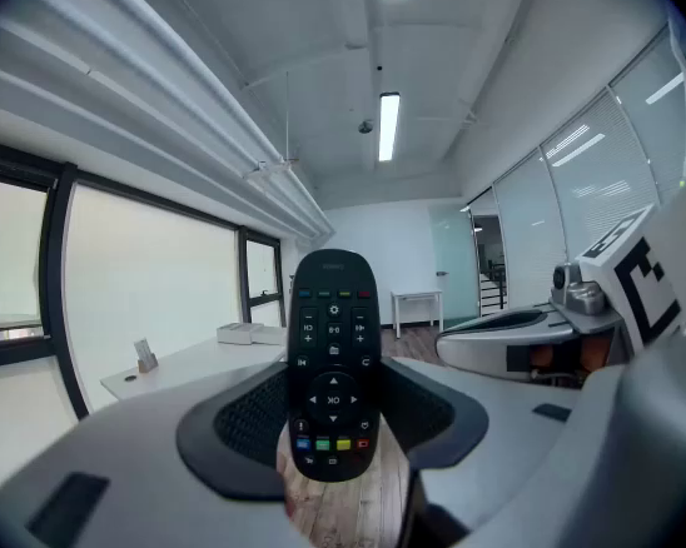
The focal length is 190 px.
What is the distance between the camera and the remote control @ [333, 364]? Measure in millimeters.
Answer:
87 mm or so.
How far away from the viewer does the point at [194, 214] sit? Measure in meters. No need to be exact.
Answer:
1.28 m.
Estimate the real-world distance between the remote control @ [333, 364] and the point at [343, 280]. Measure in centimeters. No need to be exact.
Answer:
4 cm or so.
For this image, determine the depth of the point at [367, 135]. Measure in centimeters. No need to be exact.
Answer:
251 cm, roughly.
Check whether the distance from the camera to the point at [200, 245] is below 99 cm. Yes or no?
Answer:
No.
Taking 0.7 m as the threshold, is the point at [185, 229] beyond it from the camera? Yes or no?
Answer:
Yes.
